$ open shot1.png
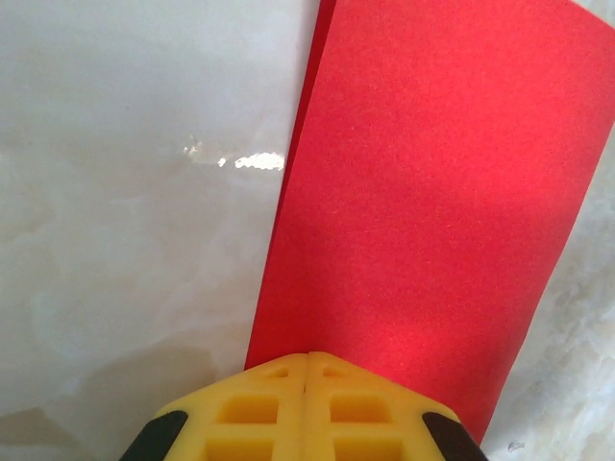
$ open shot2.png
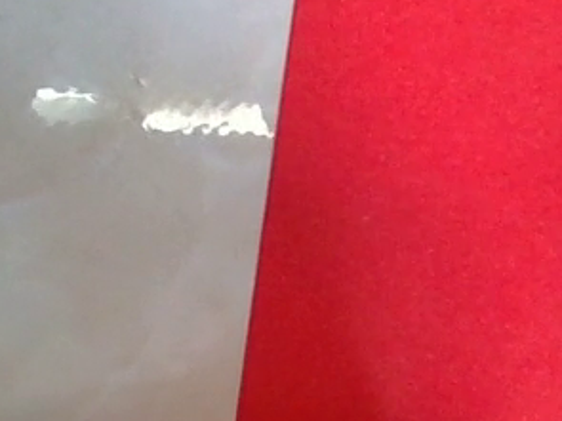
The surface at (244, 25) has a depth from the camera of 0.071 m.
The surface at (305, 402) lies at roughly 0.081 m from the camera.
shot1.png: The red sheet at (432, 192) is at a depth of 0.086 m.
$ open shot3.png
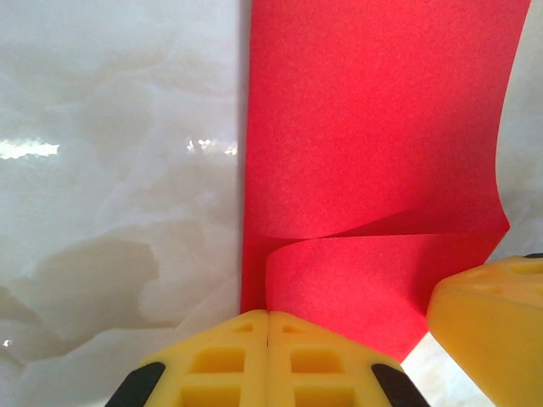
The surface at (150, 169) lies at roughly 0.076 m from the camera.
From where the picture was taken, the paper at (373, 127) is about 0.095 m away.
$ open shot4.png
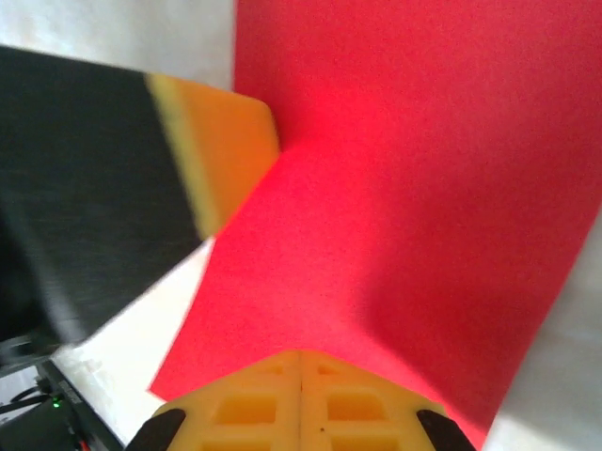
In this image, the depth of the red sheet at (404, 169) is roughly 0.084 m.
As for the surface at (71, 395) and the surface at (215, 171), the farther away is the surface at (71, 395).
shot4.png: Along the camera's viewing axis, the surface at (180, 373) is 0.178 m out.
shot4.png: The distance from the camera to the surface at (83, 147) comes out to 0.062 m.
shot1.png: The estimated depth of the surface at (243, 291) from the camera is 0.072 m.
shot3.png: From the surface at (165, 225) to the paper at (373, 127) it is 0.063 m.
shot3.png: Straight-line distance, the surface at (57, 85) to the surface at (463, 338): 0.115 m.
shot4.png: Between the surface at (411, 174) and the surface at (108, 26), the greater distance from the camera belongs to the surface at (108, 26).
